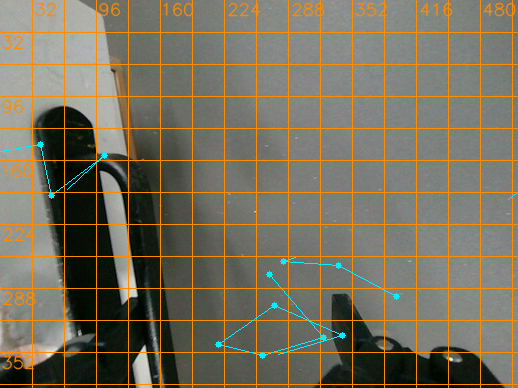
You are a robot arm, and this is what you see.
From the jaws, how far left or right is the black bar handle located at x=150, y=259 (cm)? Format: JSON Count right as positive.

{"right_cm": -3.7}

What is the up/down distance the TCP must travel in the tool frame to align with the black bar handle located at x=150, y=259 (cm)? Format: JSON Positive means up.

{"up_cm": 3.8}

